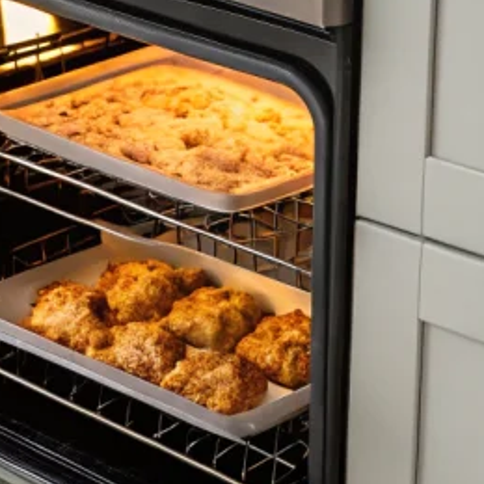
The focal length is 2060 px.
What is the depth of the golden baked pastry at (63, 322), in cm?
202.9
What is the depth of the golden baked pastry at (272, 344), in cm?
193.3
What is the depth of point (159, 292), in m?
2.059
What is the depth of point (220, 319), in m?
1.983
